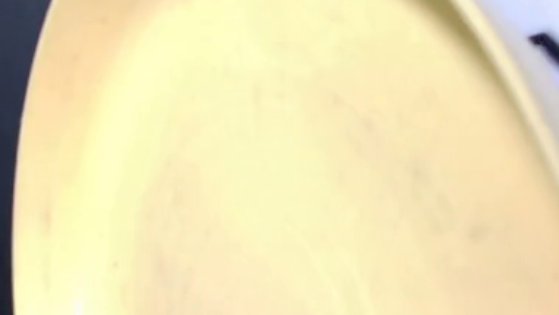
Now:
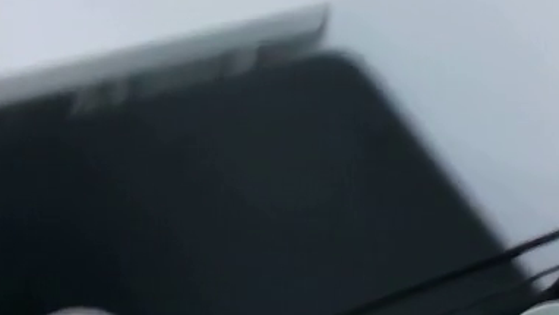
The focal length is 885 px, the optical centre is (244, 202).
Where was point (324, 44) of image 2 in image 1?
out of view
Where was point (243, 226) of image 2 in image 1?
hidden
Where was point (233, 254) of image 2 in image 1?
hidden
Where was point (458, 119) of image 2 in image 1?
out of view
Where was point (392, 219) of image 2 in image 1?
hidden
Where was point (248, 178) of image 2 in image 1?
hidden
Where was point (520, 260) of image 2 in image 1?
hidden
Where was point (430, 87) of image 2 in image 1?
out of view
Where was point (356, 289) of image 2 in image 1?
hidden
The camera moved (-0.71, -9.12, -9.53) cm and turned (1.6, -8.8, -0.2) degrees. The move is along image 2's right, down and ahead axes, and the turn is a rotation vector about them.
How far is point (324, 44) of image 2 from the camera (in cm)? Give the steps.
Same point in image 1: out of view, so can't triangulate
Depth by eye: about 93.4 cm
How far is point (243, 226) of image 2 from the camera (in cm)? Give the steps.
Same point in image 1: hidden, so can't triangulate
Depth by eye: about 71.3 cm
